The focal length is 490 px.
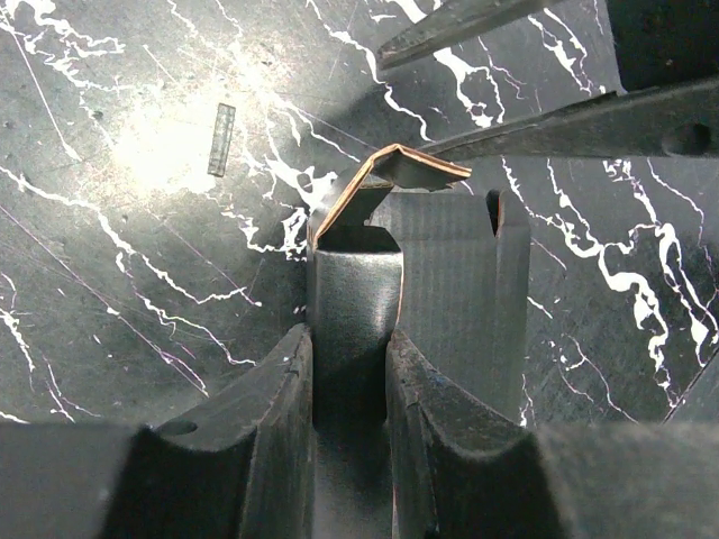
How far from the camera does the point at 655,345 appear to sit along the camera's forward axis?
0.320 m

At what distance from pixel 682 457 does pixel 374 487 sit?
0.119 metres

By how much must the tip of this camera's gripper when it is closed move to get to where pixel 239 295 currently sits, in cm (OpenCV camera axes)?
(-4.9, -0.8, 6.4)

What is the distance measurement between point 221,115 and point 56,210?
74 millimetres

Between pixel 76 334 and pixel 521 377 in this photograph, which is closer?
pixel 76 334

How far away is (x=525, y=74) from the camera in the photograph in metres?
0.260

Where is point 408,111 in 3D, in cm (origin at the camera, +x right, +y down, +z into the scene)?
(2.4, -7.6, 23.6)

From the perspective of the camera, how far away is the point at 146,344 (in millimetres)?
200

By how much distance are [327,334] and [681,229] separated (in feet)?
0.965

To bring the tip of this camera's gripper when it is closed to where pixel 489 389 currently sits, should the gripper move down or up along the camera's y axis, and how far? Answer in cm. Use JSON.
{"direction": "down", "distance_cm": 4.6}

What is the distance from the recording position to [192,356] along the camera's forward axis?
20.8 centimetres

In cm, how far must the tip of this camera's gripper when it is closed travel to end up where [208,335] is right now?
8.7

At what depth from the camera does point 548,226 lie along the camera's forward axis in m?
0.276

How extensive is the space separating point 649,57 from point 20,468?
178 millimetres

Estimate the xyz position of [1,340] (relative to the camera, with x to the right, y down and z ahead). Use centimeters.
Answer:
(-13.5, 2.7, 18.0)

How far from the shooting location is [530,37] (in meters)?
0.260

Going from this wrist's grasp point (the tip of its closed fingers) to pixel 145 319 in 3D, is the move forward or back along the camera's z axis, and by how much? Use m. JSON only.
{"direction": "forward", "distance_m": 0.050}

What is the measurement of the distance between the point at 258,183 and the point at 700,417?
13.81 inches

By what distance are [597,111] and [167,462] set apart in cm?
12.4

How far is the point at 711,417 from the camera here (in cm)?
35.3

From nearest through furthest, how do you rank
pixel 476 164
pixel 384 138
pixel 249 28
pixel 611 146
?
pixel 611 146
pixel 249 28
pixel 384 138
pixel 476 164

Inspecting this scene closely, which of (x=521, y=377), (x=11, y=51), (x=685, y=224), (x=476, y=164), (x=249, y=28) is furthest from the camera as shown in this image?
(x=685, y=224)

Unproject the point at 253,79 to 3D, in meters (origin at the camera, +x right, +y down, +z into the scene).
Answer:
(-0.045, -0.081, 0.207)

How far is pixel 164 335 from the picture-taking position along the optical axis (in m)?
0.202

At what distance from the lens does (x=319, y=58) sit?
217mm

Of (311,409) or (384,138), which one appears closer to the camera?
(311,409)

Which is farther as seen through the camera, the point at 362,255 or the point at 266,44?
the point at 266,44
